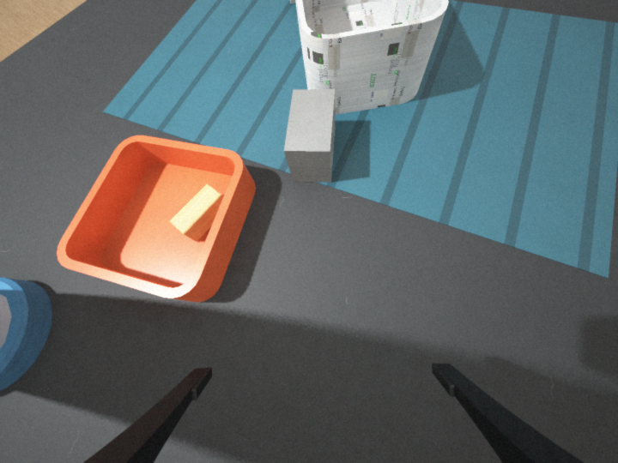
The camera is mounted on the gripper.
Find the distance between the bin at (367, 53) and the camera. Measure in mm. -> 201 mm
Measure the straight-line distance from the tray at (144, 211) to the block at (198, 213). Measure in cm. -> 7.1 cm
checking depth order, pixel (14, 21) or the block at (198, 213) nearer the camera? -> the block at (198, 213)
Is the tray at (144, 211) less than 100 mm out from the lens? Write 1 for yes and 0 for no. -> 0
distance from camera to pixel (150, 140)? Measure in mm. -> 224 mm
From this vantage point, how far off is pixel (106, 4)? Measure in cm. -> 36.8 cm
